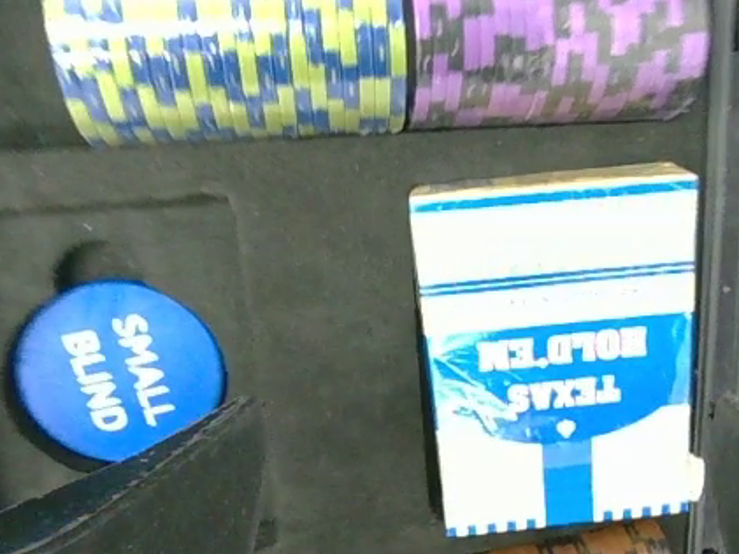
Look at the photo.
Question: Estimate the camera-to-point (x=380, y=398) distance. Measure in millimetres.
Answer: 192 mm

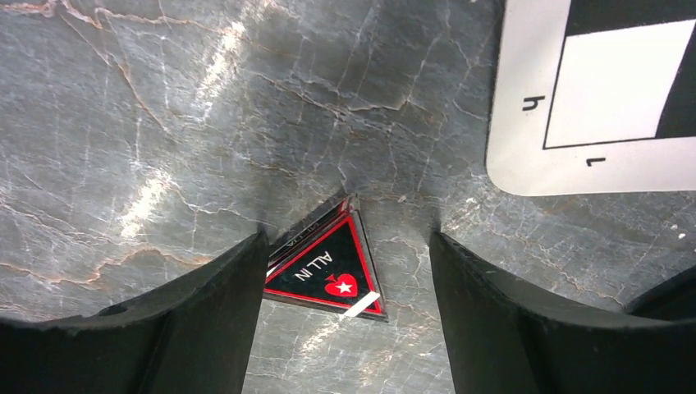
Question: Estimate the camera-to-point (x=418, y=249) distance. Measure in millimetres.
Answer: 154 mm

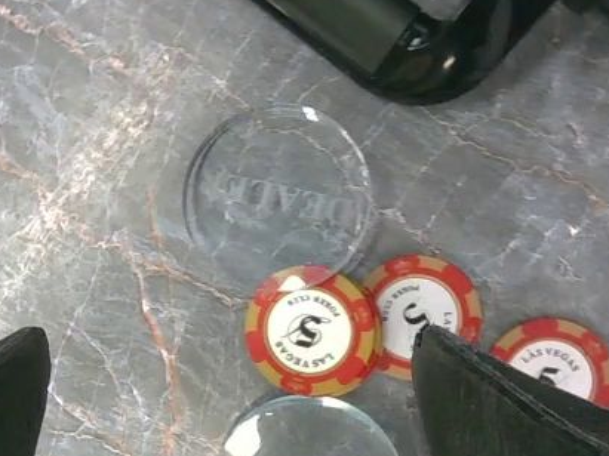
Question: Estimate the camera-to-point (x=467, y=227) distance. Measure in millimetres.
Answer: 207 mm

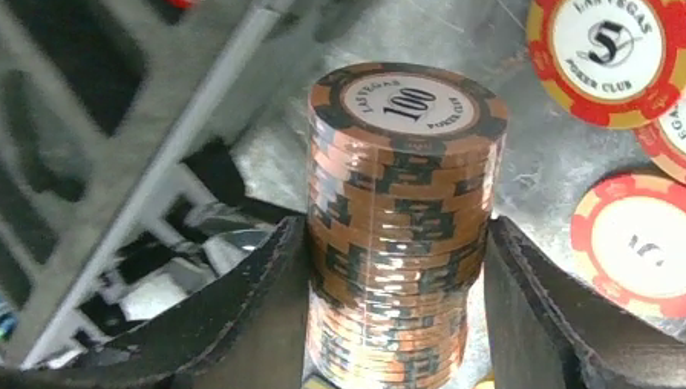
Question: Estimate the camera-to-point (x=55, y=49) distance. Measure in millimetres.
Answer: 199 mm

